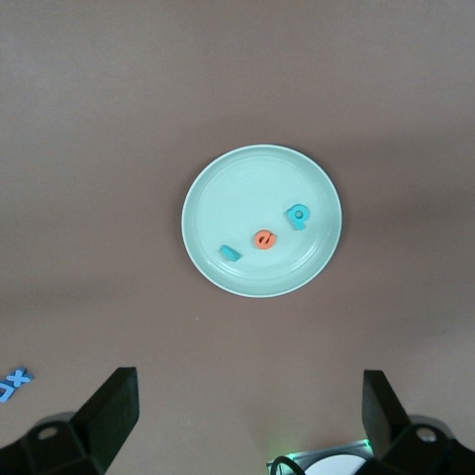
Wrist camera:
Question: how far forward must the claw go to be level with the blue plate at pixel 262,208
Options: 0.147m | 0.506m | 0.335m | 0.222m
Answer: 0.335m

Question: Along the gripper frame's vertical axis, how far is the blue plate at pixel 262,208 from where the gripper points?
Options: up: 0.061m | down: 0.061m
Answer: up: 0.061m

